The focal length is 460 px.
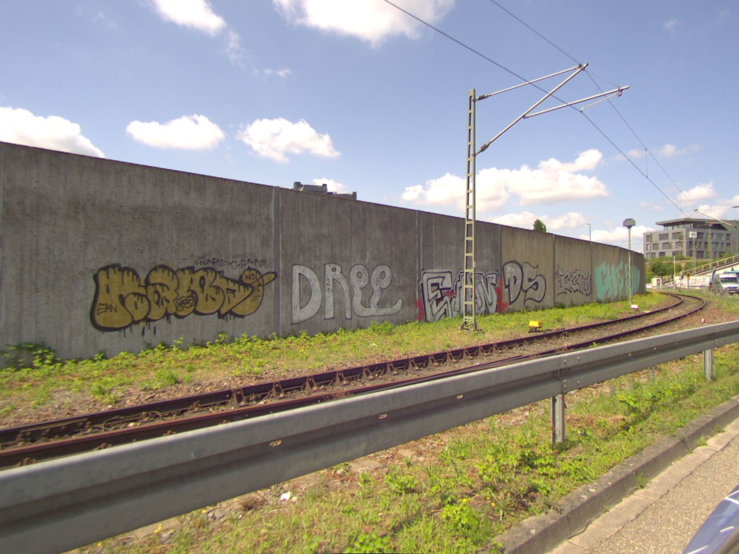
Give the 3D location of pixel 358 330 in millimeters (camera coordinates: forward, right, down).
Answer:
(13814, -321, 1559)

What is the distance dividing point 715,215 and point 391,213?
3377 centimetres

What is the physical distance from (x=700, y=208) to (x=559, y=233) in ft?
66.5

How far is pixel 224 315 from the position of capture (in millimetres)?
11391

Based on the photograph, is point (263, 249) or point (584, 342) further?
point (263, 249)

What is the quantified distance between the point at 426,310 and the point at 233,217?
8.00 m

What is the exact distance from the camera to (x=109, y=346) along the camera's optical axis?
966 centimetres

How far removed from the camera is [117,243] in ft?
32.1

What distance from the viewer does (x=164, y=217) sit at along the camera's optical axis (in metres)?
10.5

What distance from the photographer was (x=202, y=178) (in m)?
11.1

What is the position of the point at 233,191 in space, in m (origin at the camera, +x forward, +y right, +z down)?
(11.66, -3.45, -2.09)

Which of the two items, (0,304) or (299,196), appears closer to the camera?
(0,304)

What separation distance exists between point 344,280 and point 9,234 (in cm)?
823

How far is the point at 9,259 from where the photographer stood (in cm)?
855

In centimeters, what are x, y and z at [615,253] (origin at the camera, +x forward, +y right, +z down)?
(3274, 1759, -164)

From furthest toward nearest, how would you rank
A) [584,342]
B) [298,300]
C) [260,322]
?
[298,300], [260,322], [584,342]

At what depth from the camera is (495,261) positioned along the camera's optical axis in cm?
2040

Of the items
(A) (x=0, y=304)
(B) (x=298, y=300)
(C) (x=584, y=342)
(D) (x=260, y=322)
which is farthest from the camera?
(B) (x=298, y=300)

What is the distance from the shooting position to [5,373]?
8000 millimetres

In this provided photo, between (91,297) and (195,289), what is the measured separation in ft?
7.09

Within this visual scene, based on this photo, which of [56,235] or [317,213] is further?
[317,213]

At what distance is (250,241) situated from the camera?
11935mm

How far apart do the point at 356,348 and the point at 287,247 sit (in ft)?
13.0
